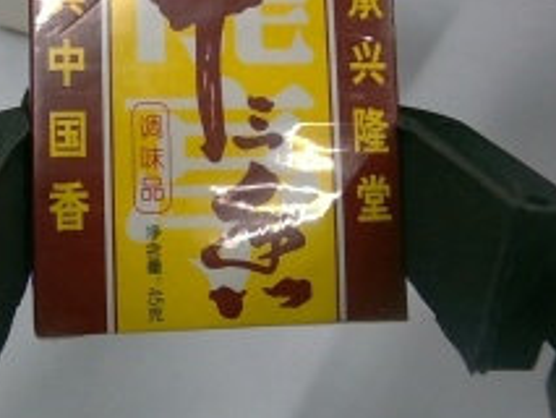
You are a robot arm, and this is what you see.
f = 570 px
* **viewer distance to the surface at x=199, y=64:** 8.4 centimetres
* **lens-to-surface at x=510, y=79 distance:** 32.7 centimetres
* **true distance the surface at x=421, y=382 to the surface at x=56, y=382:** 11.1 centimetres
* **depth at the surface at x=14, y=359:** 17.3 centimetres
* **the surface at x=437, y=406 range from camera:** 17.8 centimetres
* **viewer distance to the surface at x=56, y=382:** 16.9 centimetres
